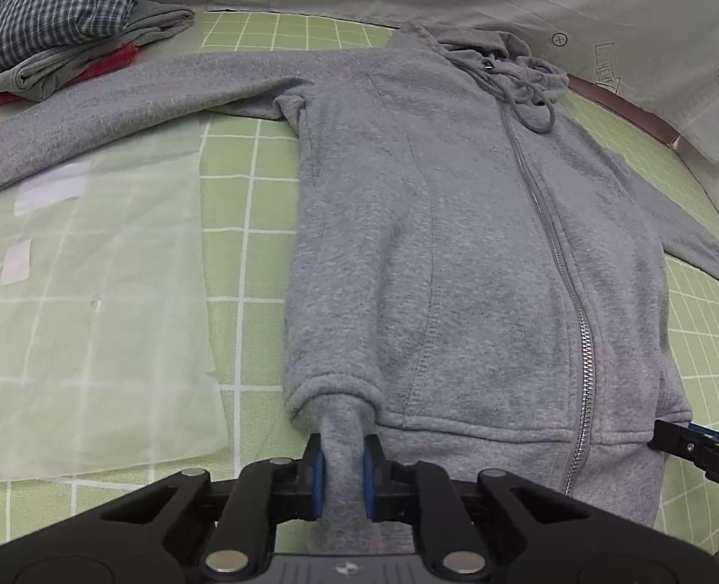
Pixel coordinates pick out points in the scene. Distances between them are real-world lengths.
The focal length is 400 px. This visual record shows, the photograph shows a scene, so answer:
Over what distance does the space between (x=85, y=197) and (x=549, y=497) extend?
0.925 feet

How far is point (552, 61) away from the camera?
0.55m

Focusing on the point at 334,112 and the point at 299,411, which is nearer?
the point at 299,411

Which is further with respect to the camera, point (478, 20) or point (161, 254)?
point (478, 20)

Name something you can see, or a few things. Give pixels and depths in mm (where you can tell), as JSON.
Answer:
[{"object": "clear plastic sheet", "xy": [50, 308]}, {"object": "green gridded sheet", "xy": [249, 260], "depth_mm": 214}, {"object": "grey zip hoodie", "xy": [454, 255], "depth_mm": 212}]

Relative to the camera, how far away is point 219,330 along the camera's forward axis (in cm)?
18.7

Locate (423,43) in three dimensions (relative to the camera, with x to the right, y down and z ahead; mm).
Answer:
(84, -327, 448)

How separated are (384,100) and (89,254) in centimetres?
25.7

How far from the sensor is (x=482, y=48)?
19.16 inches

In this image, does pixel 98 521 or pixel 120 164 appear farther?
pixel 120 164

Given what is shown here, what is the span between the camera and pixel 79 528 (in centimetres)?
5.3

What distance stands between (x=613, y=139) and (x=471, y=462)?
0.59 metres

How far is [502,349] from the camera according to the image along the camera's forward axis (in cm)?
19.0

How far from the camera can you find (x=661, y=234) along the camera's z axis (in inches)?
14.49

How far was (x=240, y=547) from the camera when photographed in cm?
5.7

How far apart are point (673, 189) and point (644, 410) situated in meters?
0.54

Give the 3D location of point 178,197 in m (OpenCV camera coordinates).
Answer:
(-0.109, -0.061, 0.226)

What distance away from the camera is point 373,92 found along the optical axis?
32.1 cm
